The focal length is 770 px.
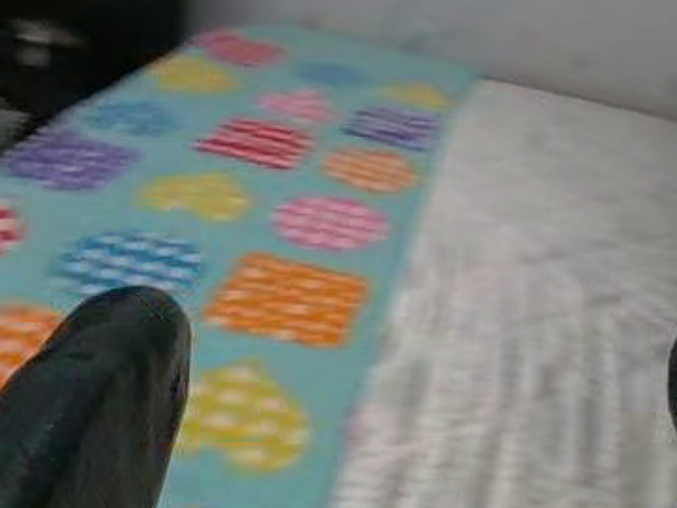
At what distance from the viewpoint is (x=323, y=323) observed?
0.702 m

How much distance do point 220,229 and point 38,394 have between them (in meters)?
0.765

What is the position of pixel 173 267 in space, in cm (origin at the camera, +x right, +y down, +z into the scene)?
(-16.0, 1.4, 75.6)

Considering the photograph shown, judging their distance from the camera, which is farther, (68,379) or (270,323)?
(270,323)

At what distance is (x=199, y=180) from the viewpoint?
3.014 ft

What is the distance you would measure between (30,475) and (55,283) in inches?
26.90

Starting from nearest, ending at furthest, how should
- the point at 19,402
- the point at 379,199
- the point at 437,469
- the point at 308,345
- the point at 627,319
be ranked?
the point at 19,402, the point at 437,469, the point at 308,345, the point at 627,319, the point at 379,199

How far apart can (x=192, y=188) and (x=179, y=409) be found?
819mm

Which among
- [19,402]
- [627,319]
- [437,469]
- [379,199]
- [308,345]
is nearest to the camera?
[19,402]

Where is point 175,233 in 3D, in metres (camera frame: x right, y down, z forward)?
(-0.169, -0.020, 0.811)

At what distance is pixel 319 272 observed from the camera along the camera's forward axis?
0.778 m

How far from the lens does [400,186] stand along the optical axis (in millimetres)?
981

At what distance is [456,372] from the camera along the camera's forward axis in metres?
0.658

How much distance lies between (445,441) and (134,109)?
0.691 metres

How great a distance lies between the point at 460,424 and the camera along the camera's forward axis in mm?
599

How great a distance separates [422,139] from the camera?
1127mm

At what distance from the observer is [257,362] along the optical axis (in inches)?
25.09

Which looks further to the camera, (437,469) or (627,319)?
(627,319)

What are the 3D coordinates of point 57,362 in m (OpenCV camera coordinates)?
(-0.028, 0.011, 0.077)

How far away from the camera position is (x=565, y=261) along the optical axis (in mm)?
861

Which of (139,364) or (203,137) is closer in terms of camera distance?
(139,364)

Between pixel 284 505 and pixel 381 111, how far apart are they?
2.631 feet

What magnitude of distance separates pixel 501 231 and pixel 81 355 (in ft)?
2.819
